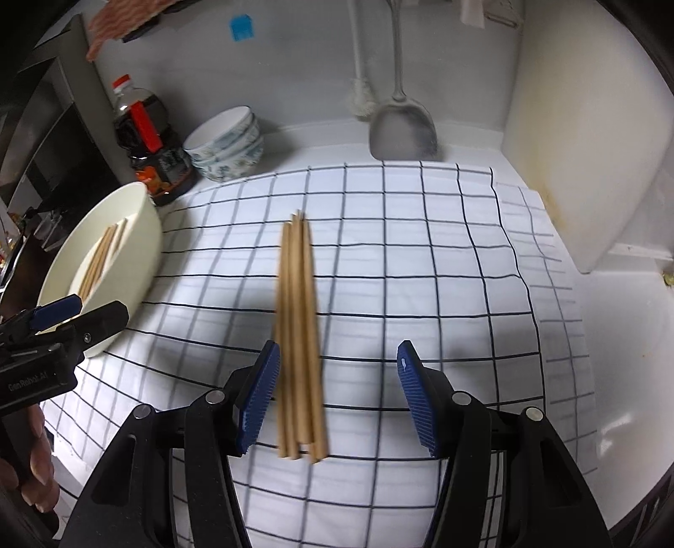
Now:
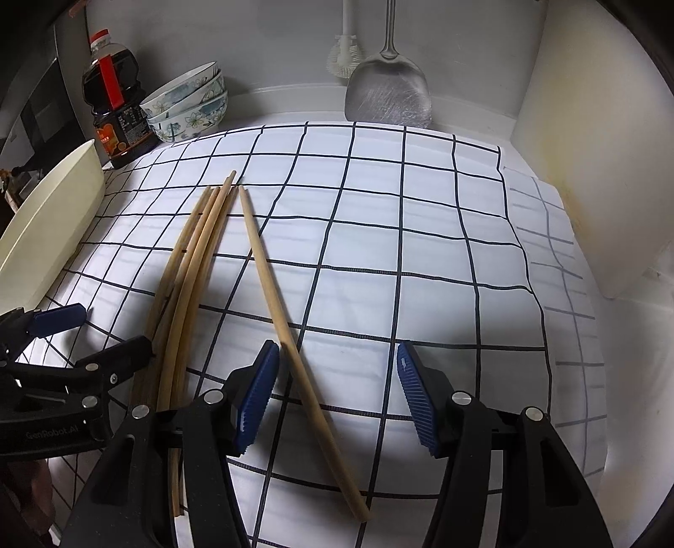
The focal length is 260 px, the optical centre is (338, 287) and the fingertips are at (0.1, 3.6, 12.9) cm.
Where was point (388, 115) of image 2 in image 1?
[405, 150]
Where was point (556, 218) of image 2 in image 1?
[538, 218]
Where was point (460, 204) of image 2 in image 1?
[467, 220]
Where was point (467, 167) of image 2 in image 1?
[469, 190]
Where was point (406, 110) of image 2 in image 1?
[418, 144]
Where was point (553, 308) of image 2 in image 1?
[538, 285]
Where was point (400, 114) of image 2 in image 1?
[414, 148]
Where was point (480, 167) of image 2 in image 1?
[478, 187]
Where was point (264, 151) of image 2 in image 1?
[317, 191]
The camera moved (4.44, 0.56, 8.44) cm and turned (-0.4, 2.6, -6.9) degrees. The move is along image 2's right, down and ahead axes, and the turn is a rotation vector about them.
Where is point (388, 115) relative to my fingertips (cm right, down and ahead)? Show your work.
Match in image 1: (405, 150)
Lens distortion: too large to triangulate
Depth ≈ 21.8 cm
Right of the camera ≈ 5.0 cm
Down from the camera ≈ -17.4 cm
Offset = (right, down, depth) − fingertips = (5.0, -17.4, 21.8) − (0.1, 3.6, 12.9) = (4.9, -21.0, 8.9) cm
Would the fingertips close on that exact spot? no
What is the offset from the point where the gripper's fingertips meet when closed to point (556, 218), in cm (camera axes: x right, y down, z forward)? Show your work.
Match in image 1: (538, 218)
Lens distortion: too large to triangulate
Depth ≈ 17.1 cm
Right of the camera ≈ 20.2 cm
Down from the camera ≈ -6.4 cm
Offset = (right, down, depth) − fingertips = (20.2, -6.4, 17.1) − (0.1, 3.6, 12.9) = (20.1, -10.0, 4.2) cm
Would the fingertips close on that exact spot? no
